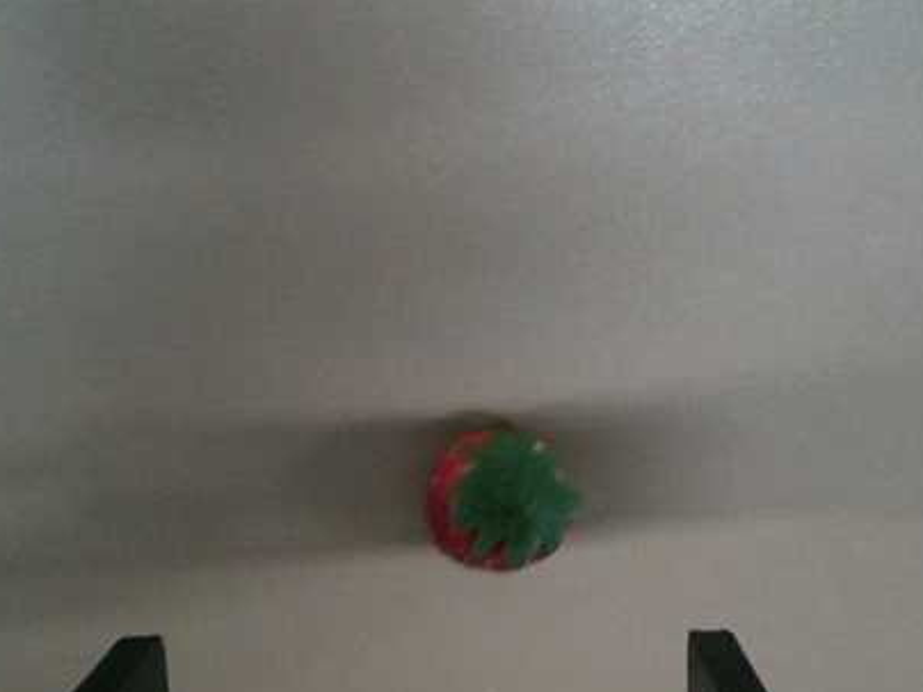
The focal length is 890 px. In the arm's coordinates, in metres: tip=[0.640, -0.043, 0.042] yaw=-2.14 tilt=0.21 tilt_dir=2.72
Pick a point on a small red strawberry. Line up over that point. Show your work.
Small red strawberry: pixel (499, 499)
Where the gripper would land: (432, 552)
Gap right in the picture ≈ 0.015 m
Gap up in the picture ≈ 0.014 m
Picture right, in the arm's axes = (cos(yaw), sin(yaw)) = (cos(-2.14), sin(-2.14)) = (-0.539, -0.842)
Picture up, in the arm's axes = (-sin(yaw), cos(yaw)) = (0.842, -0.539)
Move = gap right × picture right + gap up × picture up = 0.015 × (-0.539, -0.842) + 0.014 × (0.842, -0.539) = (0.004, -0.020) m
New position = tip + move = (0.640, -0.043) + (0.004, -0.020) = (0.644, -0.063) m
Distance to move = √(0.004² + (-0.020)²) = 0.02040 m
Lined up already (within 0.02 m)? 0.02040 ≥ 0.02, so no
